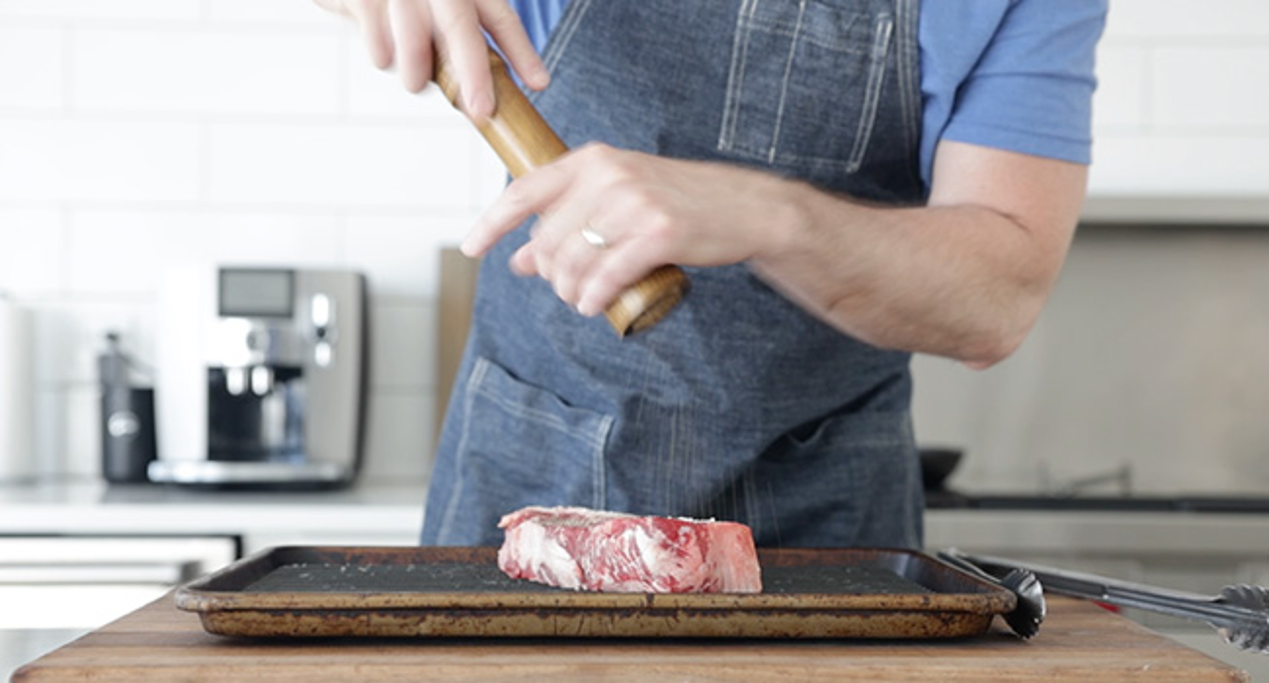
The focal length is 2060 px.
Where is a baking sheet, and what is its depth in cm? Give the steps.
Position in the image: (563, 611)
Edge pixels: (176, 594), (1014, 600)
Size in pixels = sqrt((1014 - 176)**2 + (600 - 594)**2) = 838 px
Physical size ~ 41.7 cm
Distance from the camera = focal length * physical size / size in pixels = 2060 * 41.7 / 838 = 102.5 cm
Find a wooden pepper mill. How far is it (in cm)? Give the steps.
Position in the image: (539, 151)
Edge pixels: (438, 51), (662, 317)
Size in pixels = sqrt((662 - 438)**2 + (317 - 51)**2) = 348 px
Physical size ~ 19.4 cm
Distance from the camera = focal length * physical size / size in pixels = 2060 * 19.4 / 348 = 114.8 cm
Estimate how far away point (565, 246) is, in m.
1.10
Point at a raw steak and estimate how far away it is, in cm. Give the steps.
Position in the image: (627, 553)
Edge pixels: (502, 543), (756, 562)
Size in pixels = sqrt((756 - 502)**2 + (562 - 543)**2) = 255 px
Physical size ~ 13.8 cm
Distance from the camera = focal length * physical size / size in pixels = 2060 * 13.8 / 255 = 111.5 cm
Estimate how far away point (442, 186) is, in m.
2.49
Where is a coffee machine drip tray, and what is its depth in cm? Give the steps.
Position in the image: (250, 475)
Edge pixels: (147, 473), (352, 475)
Size in pixels = sqrt((352 - 147)**2 + (475 - 473)**2) = 205 px
Physical size ~ 22.1 cm
Distance from the camera = focal length * physical size / size in pixels = 2060 * 22.1 / 205 = 222.1 cm
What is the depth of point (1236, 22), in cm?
249.8
